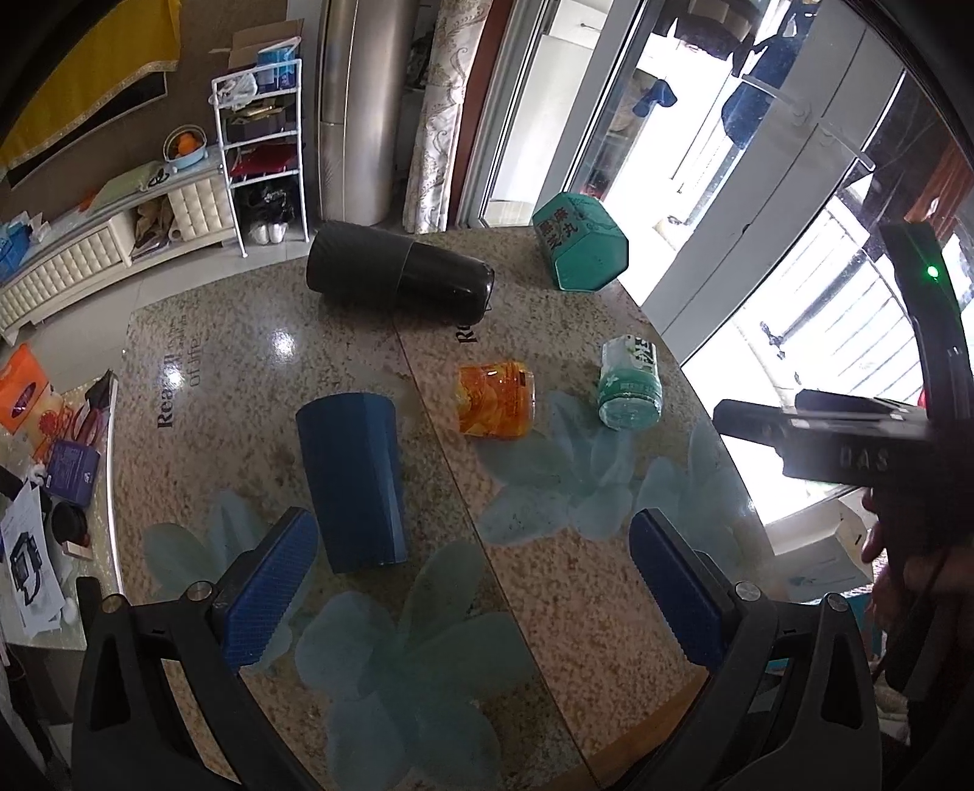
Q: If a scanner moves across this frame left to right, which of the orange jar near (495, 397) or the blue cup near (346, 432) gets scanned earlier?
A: The blue cup.
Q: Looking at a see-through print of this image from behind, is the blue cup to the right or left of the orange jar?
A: Right.
